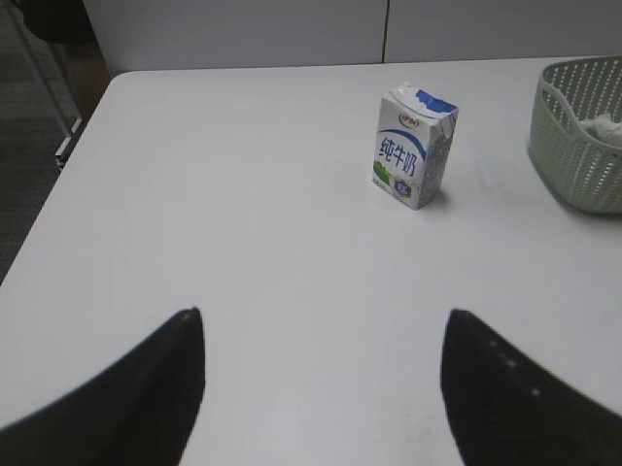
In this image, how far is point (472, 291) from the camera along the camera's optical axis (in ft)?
1.421

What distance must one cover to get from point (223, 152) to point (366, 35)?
29.1 centimetres

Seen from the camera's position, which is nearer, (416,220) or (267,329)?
(267,329)

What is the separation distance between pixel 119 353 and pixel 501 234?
0.371 metres

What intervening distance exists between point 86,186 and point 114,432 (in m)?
0.523

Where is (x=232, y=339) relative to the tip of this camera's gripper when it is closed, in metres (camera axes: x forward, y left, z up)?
(0.282, 0.068, -0.071)

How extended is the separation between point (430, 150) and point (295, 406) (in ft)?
0.838

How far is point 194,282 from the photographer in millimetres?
445

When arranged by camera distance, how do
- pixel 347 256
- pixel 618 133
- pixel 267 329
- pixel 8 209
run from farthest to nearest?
1. pixel 8 209
2. pixel 618 133
3. pixel 347 256
4. pixel 267 329

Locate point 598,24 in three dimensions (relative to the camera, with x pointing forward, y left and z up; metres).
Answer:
(0.705, -0.420, 0.282)

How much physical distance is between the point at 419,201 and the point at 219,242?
20.9 centimetres

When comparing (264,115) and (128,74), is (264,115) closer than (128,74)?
Yes

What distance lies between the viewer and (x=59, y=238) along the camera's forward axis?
1.595ft

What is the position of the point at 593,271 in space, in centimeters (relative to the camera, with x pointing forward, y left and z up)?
(44.7, -26.2, -5.0)

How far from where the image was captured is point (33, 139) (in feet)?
5.753

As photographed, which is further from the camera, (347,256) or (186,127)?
(186,127)

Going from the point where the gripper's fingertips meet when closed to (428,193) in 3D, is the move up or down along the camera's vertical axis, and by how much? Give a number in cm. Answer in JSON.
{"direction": "up", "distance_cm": 5.6}

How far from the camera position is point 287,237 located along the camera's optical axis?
48.3cm

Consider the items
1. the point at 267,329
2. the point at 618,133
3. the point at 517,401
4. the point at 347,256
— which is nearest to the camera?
the point at 517,401

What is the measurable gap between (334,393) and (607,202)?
12.75 inches

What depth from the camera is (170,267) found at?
0.458 m

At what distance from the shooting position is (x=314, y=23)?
0.684 meters

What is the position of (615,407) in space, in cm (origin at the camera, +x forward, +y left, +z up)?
(35.8, -22.7, -14.2)

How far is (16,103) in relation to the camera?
1.920m

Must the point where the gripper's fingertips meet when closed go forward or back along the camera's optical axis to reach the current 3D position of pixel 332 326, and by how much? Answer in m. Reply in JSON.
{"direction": "forward", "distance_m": 0.289}

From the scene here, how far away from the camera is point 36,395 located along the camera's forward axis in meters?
0.371

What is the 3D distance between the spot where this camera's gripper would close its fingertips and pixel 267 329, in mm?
298
